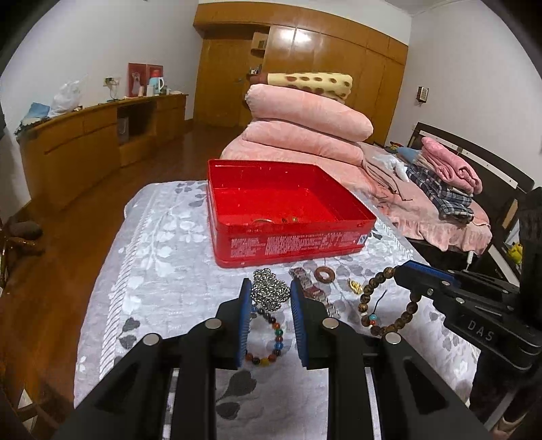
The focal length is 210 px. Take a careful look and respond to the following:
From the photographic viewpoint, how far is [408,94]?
224.1cm

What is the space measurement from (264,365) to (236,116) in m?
3.95

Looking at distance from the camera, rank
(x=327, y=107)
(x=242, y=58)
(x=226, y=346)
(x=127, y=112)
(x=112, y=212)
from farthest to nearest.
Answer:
(x=242, y=58), (x=127, y=112), (x=112, y=212), (x=327, y=107), (x=226, y=346)

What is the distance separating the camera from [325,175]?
437mm

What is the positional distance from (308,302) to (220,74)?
13.580 ft

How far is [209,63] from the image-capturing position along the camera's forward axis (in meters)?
2.79

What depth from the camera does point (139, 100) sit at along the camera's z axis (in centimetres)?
132.0

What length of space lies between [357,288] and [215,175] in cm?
33.5

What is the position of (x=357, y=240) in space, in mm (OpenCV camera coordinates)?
(139, 16, 314)

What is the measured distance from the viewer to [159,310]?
190 mm

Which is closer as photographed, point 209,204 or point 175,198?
point 209,204

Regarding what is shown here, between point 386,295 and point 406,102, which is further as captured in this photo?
point 406,102

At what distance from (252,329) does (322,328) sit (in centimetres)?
14.4

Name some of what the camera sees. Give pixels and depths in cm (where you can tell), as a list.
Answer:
- bench [163, 244]: 27.0 cm
- red tin [288, 216]: 39.3 cm
- multicolour bead bracelet [267, 341]
- small gold pendant [355, 286]: 26.8 cm
- silver ball-chain [269, 292]
- brown ring-shaped disc [325, 274]

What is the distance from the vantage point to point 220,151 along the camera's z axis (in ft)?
7.16

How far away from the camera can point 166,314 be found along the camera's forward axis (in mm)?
188

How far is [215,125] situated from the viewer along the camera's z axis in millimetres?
3458

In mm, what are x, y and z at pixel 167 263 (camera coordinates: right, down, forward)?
(-135, 43, 245)
